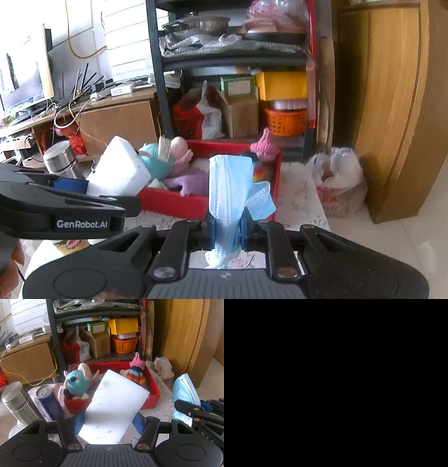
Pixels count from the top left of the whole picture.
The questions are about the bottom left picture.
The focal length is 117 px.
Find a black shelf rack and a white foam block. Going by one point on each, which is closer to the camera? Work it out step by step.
Black shelf rack: pixel (97, 314), depth ≈ 56.1 cm
White foam block: pixel (115, 406), depth ≈ 12.8 cm
Comparison: 12.8 < 56.1
Answer: white foam block
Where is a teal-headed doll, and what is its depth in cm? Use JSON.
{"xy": [77, 382], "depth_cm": 30.6}
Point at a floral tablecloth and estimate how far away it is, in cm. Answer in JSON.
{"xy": [162, 409], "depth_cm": 35.6}
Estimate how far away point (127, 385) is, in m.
0.13
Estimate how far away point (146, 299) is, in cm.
53.2
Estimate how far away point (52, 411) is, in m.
0.30
